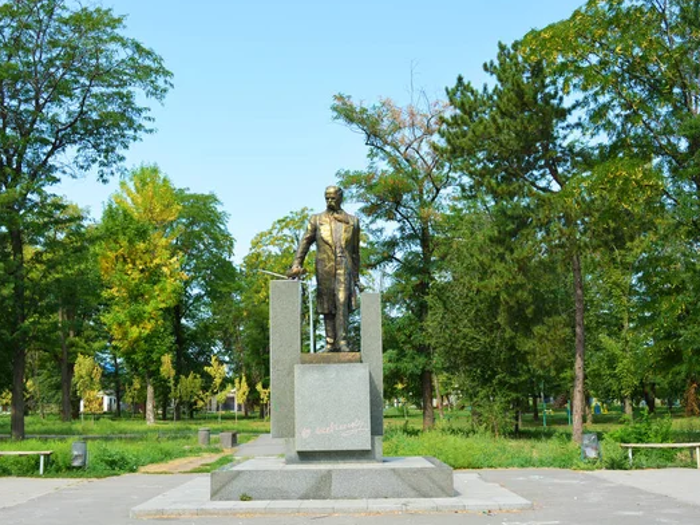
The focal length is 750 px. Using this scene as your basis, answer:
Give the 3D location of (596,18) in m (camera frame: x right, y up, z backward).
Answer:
(7.21, 7.15, -21.90)

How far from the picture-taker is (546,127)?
2501 cm

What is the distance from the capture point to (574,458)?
1639 cm

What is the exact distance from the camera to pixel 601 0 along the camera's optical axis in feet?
72.6

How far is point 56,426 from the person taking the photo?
3754cm

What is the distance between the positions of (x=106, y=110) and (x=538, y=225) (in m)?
16.3

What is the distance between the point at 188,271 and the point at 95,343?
23.6 feet

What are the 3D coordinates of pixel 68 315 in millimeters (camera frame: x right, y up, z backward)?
(-15819, -2976, -41904)

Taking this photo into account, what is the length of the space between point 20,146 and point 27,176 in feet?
4.41

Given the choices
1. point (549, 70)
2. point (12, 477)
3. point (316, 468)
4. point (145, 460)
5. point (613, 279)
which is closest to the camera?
point (316, 468)

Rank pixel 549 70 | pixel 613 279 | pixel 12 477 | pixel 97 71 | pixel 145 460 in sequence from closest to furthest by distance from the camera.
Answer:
1. pixel 12 477
2. pixel 145 460
3. pixel 549 70
4. pixel 97 71
5. pixel 613 279

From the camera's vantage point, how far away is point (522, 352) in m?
26.4

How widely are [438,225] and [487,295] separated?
226 inches

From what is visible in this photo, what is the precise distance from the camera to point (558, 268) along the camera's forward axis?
26.1 metres

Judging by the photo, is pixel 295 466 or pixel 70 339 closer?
pixel 295 466

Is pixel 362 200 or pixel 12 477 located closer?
pixel 12 477

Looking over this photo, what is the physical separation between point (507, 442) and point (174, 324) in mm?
30771

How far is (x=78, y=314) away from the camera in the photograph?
42968 millimetres

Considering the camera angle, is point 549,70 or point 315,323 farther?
point 315,323

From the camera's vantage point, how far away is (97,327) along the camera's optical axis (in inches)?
1844

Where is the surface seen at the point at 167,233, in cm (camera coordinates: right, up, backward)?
(-1100, 174, -4502)

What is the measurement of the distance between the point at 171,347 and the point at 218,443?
18.6m

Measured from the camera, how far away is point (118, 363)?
193ft
